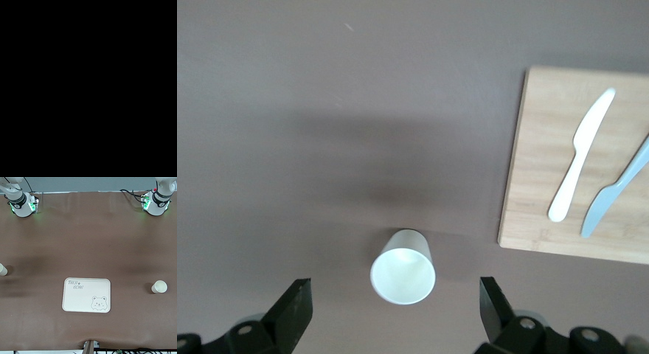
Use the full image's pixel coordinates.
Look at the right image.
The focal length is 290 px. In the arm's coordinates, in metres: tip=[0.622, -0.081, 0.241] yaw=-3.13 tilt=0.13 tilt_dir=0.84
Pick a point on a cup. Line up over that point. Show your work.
Cup: pixel (402, 267)
Spot straight below the gripper: (420, 185)
Error right in the picture ≈ -0.022 m
Error up in the picture ≈ -0.108 m
Picture right, in the arm's axes = (cos(yaw), sin(yaw)) = (cos(-3.13), sin(-3.13)) = (-1.000, -0.012)
Picture up, in the arm's axes = (-sin(yaw), cos(yaw)) = (0.012, -1.000)
Move = error right × picture right + error up × picture up = -0.022 × (-1.000, -0.012) + (-0.108) × (0.012, -1.000) = (0.021, 0.108) m
Goal = tip + move = (0.622, -0.081) + (0.021, 0.108) = (0.643, 0.027) m
Distance to move = √(0.021² + 0.108²) = 0.110 m
Lined up to begin with (within 0.02 m)? 0.110 ≥ 0.02, so no
